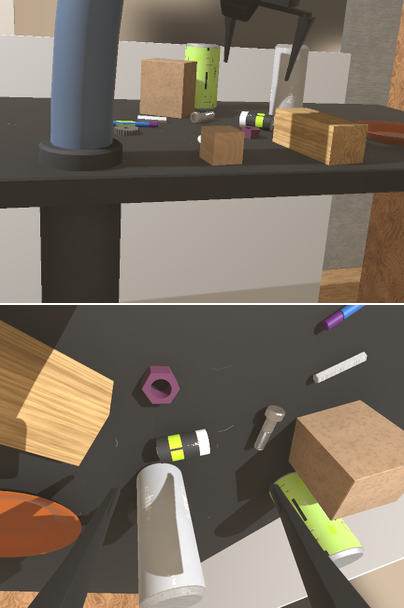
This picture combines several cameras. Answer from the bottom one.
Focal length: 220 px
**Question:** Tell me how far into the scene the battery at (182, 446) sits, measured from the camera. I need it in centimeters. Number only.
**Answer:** 20.6

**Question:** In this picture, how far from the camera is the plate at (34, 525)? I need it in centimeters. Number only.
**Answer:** 26.7

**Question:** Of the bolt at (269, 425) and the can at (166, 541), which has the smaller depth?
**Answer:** can

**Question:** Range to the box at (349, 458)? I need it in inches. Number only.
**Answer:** 7.7

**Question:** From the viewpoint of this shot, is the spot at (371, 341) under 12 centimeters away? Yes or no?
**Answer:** no

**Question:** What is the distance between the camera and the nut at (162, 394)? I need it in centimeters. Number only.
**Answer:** 18.1

